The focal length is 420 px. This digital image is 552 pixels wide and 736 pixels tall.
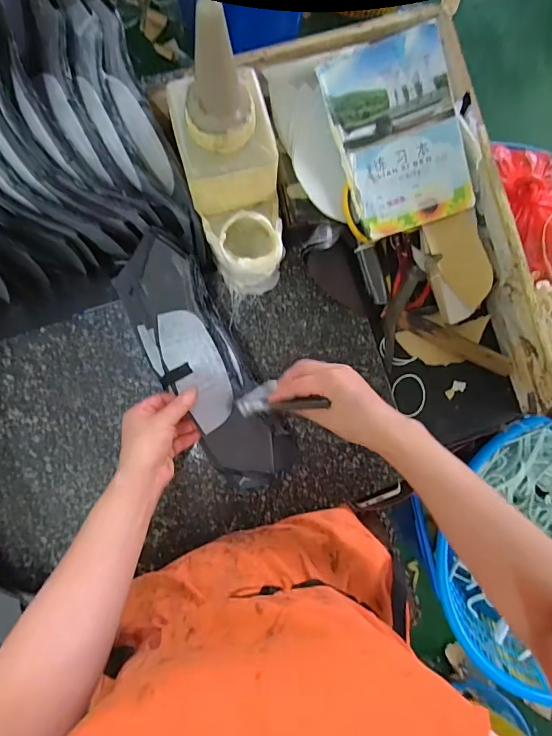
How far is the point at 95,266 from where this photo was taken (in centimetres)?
53.0

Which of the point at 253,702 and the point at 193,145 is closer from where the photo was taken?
the point at 253,702

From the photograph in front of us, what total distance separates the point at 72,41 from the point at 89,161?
0.117 meters

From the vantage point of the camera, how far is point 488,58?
4.303 ft

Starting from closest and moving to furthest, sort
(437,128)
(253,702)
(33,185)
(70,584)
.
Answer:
(253,702) → (70,584) → (33,185) → (437,128)

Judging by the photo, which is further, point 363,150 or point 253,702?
point 363,150

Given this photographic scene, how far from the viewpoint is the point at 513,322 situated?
55.1 centimetres

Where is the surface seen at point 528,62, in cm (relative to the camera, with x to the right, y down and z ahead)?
(78.4, -94.8, 130.5)

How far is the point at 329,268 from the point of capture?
54.4cm

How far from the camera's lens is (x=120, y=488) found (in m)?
0.386

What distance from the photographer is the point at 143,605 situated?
16.28 inches

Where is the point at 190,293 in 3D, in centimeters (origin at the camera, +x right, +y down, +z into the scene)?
(-10.2, -8.8, 49.8)

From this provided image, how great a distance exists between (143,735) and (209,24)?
44.6 centimetres

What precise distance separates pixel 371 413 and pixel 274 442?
16.4 centimetres

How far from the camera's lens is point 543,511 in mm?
814

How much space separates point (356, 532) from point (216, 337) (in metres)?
0.286

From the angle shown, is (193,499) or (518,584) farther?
(193,499)

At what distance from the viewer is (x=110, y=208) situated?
1.571 feet

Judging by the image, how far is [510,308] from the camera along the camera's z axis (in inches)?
21.51

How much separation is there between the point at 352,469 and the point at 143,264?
0.373 meters

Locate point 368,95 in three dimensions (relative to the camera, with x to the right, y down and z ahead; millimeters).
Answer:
(108, -318, 490)

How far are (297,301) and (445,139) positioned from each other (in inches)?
10.16

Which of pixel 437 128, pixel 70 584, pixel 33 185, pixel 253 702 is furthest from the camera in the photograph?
pixel 437 128
